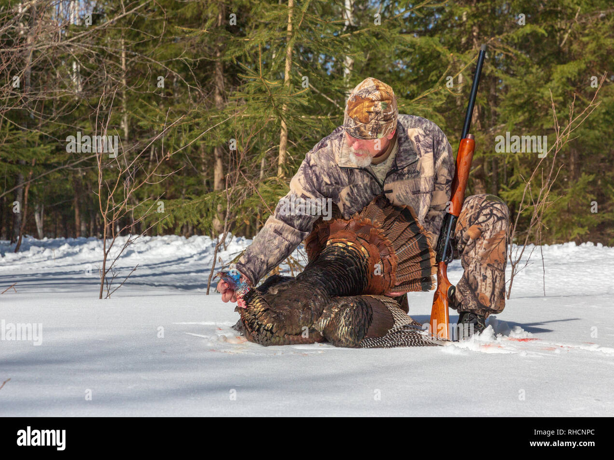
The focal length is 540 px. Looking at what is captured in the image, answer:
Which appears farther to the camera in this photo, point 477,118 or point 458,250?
point 477,118

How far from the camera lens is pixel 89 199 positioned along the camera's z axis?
27.3 m

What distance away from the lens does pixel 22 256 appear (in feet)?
36.1

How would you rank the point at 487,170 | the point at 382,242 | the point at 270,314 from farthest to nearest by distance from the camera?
the point at 487,170 → the point at 382,242 → the point at 270,314

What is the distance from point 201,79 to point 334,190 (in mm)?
12341

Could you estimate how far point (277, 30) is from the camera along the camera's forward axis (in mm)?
7566

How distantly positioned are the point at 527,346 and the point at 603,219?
51.2ft

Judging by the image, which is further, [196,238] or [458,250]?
[196,238]

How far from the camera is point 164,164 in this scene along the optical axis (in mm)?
17802

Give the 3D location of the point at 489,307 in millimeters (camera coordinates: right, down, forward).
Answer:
(973, 411, 2873)

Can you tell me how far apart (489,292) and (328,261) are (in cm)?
88

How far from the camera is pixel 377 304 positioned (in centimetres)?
275

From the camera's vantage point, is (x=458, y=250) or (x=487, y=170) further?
(x=487, y=170)

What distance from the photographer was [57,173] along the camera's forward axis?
15086 mm

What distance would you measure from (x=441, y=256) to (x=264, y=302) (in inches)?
40.4

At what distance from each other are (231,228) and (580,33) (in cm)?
1148

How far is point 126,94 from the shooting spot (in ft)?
51.9

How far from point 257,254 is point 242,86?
16.5 feet

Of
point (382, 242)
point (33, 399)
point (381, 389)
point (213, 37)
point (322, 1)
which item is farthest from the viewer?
point (213, 37)

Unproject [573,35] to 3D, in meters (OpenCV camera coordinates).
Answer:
(7.68, -5.62, 15.59)

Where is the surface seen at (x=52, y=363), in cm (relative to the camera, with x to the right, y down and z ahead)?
(-96, 50, 202)

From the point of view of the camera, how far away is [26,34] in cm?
584

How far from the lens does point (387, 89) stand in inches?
106
